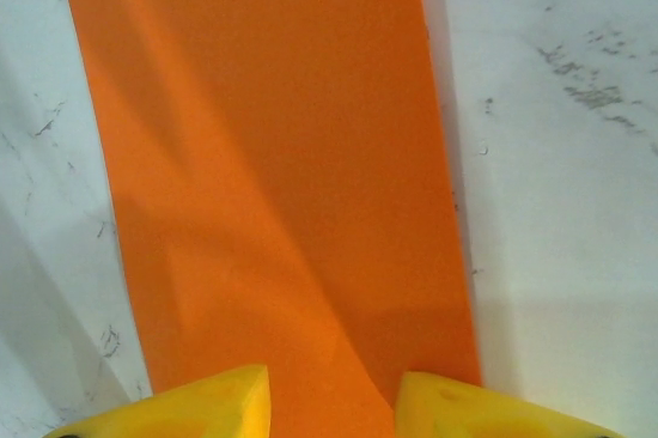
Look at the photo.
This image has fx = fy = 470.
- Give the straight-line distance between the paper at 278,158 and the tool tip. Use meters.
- About 0.049 meters.
